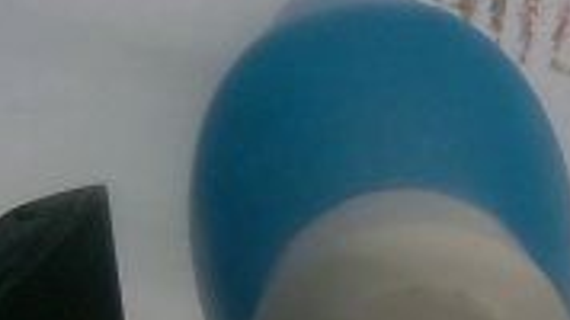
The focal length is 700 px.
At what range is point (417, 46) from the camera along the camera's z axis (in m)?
0.086

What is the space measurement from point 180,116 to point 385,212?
191mm

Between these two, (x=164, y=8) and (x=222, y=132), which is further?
(x=164, y=8)

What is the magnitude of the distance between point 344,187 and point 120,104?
190mm

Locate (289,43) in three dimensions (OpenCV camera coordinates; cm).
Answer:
(0.1, -1.5, 9.0)

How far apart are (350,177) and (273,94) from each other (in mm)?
16

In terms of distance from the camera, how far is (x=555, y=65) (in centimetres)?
23.9

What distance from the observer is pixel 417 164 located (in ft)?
0.250

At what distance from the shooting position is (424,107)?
8.1 cm

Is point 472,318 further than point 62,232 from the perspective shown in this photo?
No

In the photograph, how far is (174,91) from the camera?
0.822ft

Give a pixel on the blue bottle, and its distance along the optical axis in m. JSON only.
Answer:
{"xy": [385, 267], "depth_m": 0.057}

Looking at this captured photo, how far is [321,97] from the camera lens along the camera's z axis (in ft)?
0.269

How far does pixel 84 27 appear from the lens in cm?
24.7

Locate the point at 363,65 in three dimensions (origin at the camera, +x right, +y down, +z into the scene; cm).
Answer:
(1.0, -1.1, 8.3)

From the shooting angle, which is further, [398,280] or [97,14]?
[97,14]

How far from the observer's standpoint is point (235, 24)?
24.3cm
